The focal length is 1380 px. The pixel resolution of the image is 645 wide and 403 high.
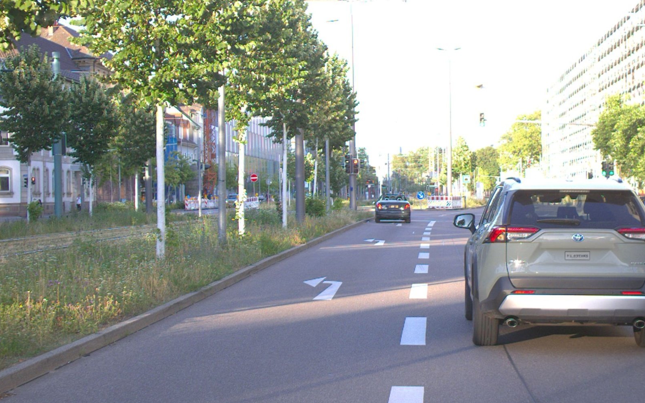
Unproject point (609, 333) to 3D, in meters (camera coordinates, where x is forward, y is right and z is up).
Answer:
(12.29, 2.56, -1.17)

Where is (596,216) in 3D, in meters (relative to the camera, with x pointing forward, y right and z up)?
(12.75, 2.53, -0.14)

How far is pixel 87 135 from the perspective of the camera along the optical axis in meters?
63.9

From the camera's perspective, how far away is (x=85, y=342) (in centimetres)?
1277

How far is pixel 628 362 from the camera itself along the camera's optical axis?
1231cm

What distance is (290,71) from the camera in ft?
109

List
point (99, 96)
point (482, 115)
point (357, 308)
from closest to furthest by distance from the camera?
point (357, 308) < point (99, 96) < point (482, 115)

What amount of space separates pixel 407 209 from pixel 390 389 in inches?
2165

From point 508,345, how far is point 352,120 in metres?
40.3

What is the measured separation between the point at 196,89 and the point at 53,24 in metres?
9.43

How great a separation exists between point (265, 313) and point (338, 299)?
2270 millimetres

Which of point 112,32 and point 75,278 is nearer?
point 75,278

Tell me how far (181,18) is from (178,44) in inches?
25.8

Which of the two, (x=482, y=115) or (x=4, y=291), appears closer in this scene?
(x=4, y=291)

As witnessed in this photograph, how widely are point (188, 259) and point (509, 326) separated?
1121cm

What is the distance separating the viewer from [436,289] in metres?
20.7

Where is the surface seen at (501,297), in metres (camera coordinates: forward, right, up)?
(12.29, 1.60, -0.86)

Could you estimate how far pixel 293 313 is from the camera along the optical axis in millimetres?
16997

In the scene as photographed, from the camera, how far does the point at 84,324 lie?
1389cm

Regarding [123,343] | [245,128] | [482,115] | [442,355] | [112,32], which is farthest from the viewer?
[482,115]

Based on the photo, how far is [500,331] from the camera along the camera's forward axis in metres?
12.6

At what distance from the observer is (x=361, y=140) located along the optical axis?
2499 inches

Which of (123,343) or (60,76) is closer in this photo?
(123,343)
